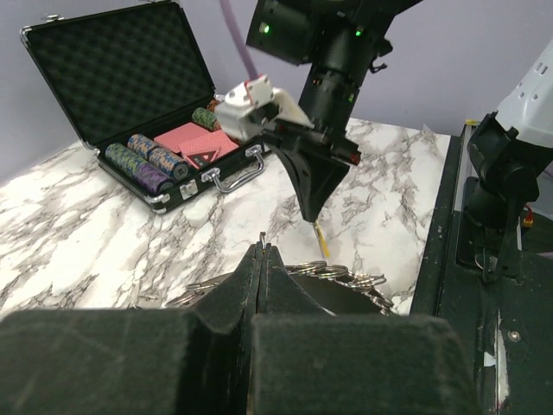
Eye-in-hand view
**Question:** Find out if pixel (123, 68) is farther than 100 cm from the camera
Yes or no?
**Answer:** No

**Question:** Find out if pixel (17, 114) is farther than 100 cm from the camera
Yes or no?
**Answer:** No

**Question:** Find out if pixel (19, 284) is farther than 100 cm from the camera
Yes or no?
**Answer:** No

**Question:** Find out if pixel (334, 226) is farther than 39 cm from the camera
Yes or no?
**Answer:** Yes

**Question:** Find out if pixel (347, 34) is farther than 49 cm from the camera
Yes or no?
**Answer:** No

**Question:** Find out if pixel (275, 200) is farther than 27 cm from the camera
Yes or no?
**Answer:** Yes

